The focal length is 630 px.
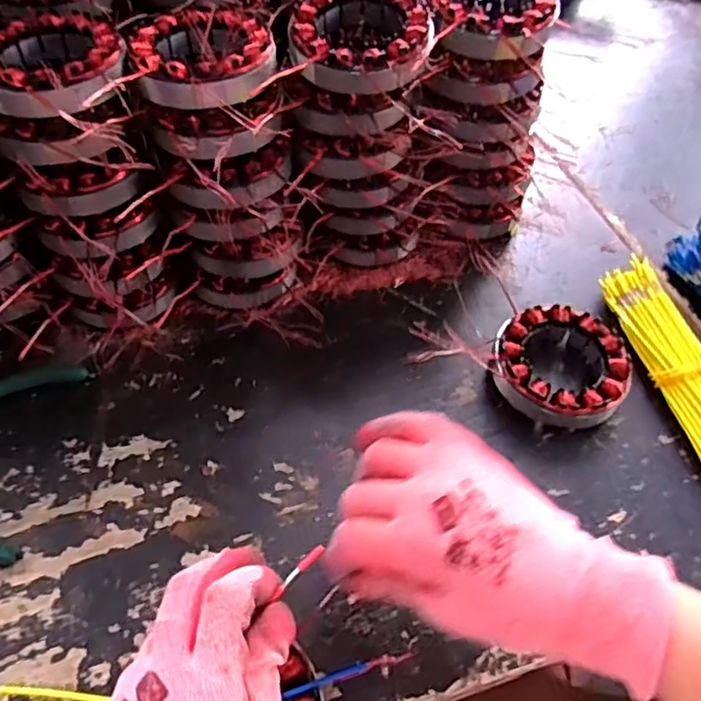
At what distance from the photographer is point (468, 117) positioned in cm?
43.5

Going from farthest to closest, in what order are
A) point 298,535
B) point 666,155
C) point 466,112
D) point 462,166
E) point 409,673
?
1. point 666,155
2. point 462,166
3. point 466,112
4. point 298,535
5. point 409,673

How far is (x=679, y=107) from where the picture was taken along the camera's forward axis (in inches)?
25.58

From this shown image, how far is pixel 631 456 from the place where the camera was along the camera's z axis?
16.88 inches

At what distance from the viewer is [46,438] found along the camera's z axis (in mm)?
407

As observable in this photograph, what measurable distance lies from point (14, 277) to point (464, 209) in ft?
1.12

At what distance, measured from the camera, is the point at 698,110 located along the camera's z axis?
65.0cm

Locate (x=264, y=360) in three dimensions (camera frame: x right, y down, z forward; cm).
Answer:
(-6.3, 0.7, 45.3)

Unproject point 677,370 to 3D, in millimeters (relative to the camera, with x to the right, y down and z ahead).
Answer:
(221, 12, 446)

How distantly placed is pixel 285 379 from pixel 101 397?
127mm

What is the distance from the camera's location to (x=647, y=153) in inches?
23.79

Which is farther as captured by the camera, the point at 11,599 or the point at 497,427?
the point at 497,427

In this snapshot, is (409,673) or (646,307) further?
(646,307)

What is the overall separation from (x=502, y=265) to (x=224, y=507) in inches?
11.40

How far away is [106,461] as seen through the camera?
1.314ft

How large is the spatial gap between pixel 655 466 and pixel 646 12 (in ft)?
2.07

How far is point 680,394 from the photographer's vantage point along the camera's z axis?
44.0cm

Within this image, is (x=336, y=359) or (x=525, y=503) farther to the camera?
(x=336, y=359)

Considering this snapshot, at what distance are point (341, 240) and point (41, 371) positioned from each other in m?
0.24

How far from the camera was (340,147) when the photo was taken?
405 millimetres

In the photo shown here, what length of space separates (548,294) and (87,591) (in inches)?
15.11

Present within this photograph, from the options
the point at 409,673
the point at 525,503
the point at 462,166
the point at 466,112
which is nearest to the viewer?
the point at 525,503

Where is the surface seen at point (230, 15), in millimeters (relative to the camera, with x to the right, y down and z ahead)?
(-76, -213, 382)
